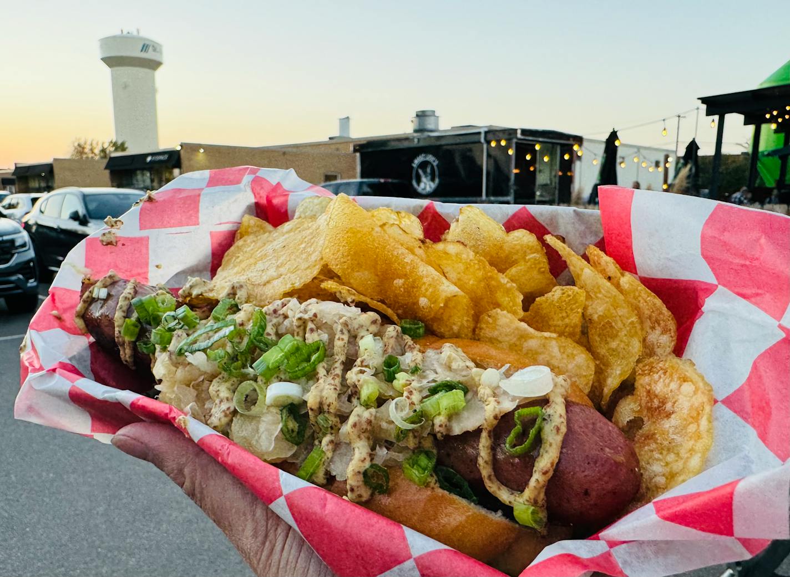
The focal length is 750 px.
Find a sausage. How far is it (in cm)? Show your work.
Location: (574, 475)
Edges: (437, 450), (641, 478)
Span in the image = √((641 - 437)² + (478 - 450)²) = 206 px
Real span ≈ 5.5 cm
Distance = focal length · real span / span in the image = 750 · 5.5 / 206 = 20.0 cm
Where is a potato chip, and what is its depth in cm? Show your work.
Location: (605, 323)
Edges: (550, 234), (624, 378)
Span in the image = √((624 - 550)² + (378 - 234)²) = 162 px
Real span ≈ 4.9 cm
Distance = focal length · real span / span in the image = 750 · 4.9 / 162 = 22.7 cm
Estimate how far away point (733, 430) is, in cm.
20.8
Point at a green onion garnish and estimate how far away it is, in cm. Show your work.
Location: (211, 340)
Edges: (175, 352), (236, 321)
Span in the image = √((236 - 175)² + (352 - 321)²) = 68 px
Real span ≈ 2.1 cm
Distance = focal length · real span / span in the image = 750 · 2.1 / 68 = 23.2 cm
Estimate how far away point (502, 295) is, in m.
0.24
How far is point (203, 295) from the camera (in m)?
0.25
